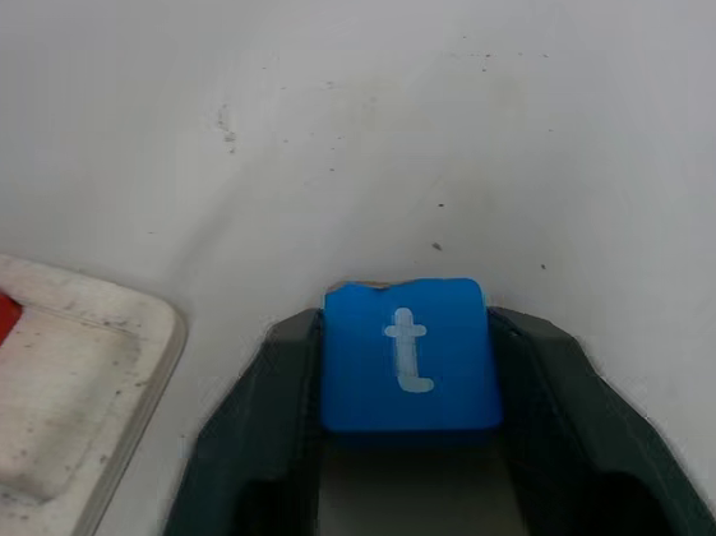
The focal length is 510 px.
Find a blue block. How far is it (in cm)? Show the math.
Pixel: (407, 366)
Endpoints: (409, 282), (412, 432)
Span in the image = √((412 − 409)² + (432 − 282)²) = 150 px
True span ≈ 2.8 cm
Depth = focal length × true span ÷ span in the image = 510 × 2.8 ÷ 150 = 9.5 cm
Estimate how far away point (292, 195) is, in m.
0.128
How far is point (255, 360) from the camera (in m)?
0.077
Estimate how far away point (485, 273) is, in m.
0.113
